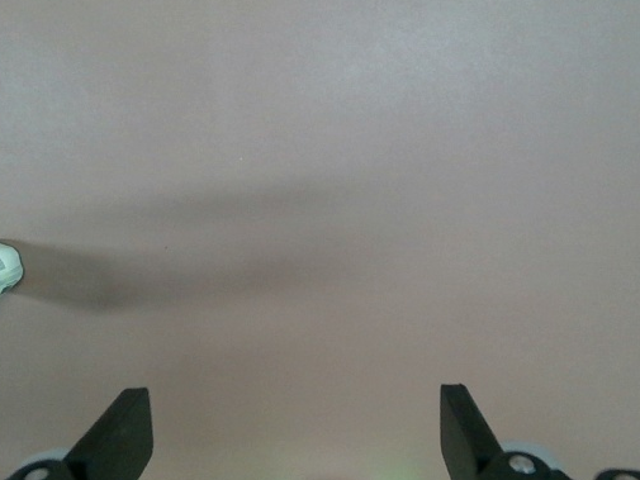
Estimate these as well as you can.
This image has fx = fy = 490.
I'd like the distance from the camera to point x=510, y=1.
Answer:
About 55.0 cm.
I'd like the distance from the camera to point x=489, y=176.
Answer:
About 60.4 cm.
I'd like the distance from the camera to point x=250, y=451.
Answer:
About 71.7 cm.
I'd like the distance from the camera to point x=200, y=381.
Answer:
About 69.1 cm.
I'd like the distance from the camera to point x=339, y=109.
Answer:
About 59.0 cm.
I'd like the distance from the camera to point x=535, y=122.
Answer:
About 58.4 cm.
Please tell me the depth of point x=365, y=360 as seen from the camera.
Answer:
About 67.4 cm.
